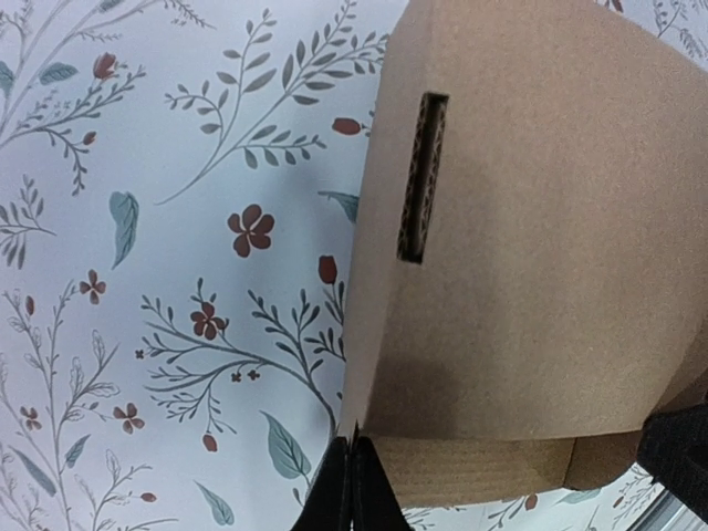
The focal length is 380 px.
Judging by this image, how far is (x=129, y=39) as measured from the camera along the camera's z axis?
4.52 inches

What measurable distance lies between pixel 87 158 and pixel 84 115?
0.019m

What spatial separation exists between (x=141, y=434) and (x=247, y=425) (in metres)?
0.048

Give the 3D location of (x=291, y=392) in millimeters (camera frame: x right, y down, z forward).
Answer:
(-21, 48, 129)

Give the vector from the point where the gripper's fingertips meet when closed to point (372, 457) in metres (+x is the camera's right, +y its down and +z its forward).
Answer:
(0.005, -0.006, -0.013)

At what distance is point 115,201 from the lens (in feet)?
0.393

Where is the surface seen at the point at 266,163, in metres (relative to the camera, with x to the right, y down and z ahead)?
(-0.029, -0.032, 0.123)

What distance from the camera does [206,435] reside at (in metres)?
0.128

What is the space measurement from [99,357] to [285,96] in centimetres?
12.3

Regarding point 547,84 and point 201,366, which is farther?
point 201,366

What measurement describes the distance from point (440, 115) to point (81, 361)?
15.5cm

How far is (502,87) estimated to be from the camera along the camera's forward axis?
2.41 inches

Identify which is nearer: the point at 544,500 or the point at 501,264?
the point at 501,264

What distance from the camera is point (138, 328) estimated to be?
12.4 centimetres

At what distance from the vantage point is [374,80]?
0.402ft

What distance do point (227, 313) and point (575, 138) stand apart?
0.116 m

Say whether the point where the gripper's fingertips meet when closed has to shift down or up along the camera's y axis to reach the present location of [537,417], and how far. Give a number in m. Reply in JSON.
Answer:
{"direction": "up", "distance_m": 0.017}

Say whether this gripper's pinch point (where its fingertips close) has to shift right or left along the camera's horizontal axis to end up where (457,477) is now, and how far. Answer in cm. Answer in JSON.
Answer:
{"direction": "right", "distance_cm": 3.7}

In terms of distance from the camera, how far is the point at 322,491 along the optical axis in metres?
0.067

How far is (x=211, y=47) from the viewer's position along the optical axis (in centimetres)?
11.8

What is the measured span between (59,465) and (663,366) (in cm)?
24.1

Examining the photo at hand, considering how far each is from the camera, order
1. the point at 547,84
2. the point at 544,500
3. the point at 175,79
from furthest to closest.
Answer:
the point at 544,500 > the point at 175,79 > the point at 547,84

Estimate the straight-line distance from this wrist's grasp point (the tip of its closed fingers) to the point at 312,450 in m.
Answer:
0.046

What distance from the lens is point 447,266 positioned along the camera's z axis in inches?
2.59

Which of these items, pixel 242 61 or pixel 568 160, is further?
pixel 242 61

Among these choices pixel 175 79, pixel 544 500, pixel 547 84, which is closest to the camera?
pixel 547 84

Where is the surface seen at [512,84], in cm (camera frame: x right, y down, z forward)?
(3.0, -3.3, 6.1)
